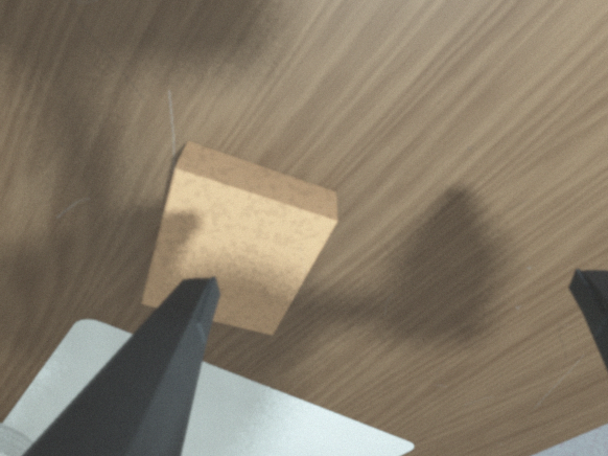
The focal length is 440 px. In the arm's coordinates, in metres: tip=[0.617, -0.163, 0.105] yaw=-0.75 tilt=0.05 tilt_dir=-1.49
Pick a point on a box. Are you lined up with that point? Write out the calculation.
Box: at (239, 235)
Going straight down, the gripper lands at: (365, 127)
Error right in the picture ≈ -0.054 m
Error up in the picture ≈ -0.034 m
Picture right, in the arm's axes = (cos(yaw), sin(yaw)) = (cos(-0.75), sin(-0.75)) = (0.732, -0.682)
Picture up, in the arm's axes = (-sin(yaw), cos(yaw)) = (0.682, 0.732)
Move = error right * picture right + error up * picture up = -0.054 * (0.732, -0.682) + (-0.034) * (0.682, 0.732) = (-0.063, 0.012) m
New position = tip + move = (0.617, -0.163) + (-0.063, 0.012) = (0.554, -0.151) m
Length of the move = sqrt((-0.063)^2 + 0.012^2) = 0.064 m
Lined up (within 0.02 m)? 0.064 >= 0.02, so no
